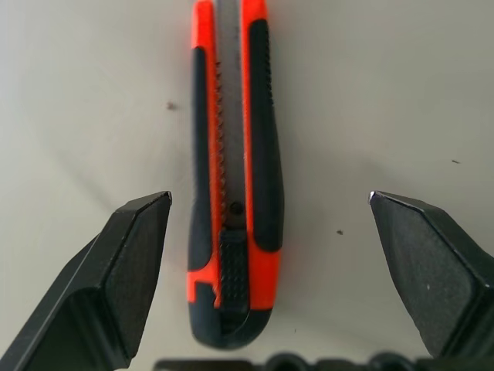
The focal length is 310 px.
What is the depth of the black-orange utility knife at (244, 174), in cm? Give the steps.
Real size: about 3.0 cm
Opposite edges: (194, 174), (282, 175)
Size in pixels = sqrt((282 - 194)^2 + (175 - 174)^2) = 88 px
Depth = focal length * real size / size in pixels = 310 * 3.0 / 88 = 10.6 cm
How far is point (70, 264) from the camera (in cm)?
6.4
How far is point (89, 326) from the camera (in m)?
0.06
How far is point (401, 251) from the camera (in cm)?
8.4
